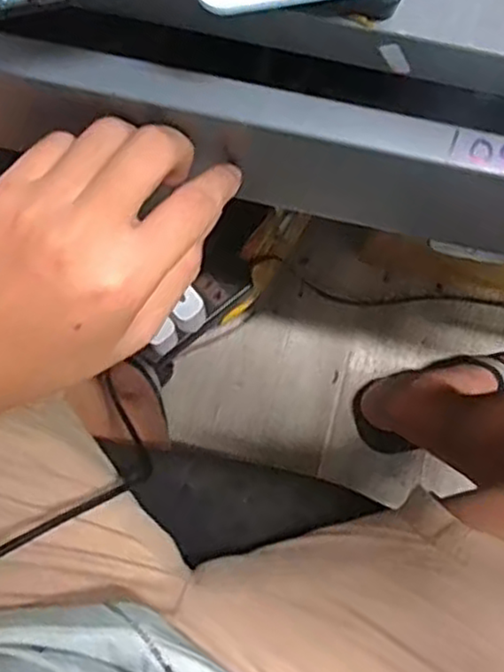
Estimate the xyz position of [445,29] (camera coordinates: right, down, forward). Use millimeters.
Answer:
(71, -113, 241)

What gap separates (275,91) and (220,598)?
1.096 feet

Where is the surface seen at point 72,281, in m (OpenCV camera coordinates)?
(-0.072, -0.023, 0.280)

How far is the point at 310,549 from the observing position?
513 mm

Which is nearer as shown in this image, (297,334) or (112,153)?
(112,153)

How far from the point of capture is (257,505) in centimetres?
56.8

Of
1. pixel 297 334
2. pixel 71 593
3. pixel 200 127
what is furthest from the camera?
pixel 297 334

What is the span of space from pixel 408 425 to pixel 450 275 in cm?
24.1

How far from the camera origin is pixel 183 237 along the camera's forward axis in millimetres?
300

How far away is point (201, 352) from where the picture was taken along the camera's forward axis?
959 mm

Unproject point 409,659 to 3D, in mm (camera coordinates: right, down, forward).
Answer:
(91, 182, 437)

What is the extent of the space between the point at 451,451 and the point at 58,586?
39.6cm

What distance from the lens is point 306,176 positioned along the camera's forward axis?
0.743 metres

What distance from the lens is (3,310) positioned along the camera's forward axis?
0.942ft

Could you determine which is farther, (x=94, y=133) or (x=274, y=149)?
(x=274, y=149)

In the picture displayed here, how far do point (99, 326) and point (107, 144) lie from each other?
0.255 ft

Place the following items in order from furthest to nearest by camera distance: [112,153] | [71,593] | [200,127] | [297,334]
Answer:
[297,334] > [200,127] > [71,593] > [112,153]

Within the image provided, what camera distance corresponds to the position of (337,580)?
480mm

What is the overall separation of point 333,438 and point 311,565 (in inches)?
18.25

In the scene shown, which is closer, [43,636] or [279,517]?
[43,636]

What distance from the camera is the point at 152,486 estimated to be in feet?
1.770

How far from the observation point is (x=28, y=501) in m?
0.465

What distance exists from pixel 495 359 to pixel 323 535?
0.509 meters
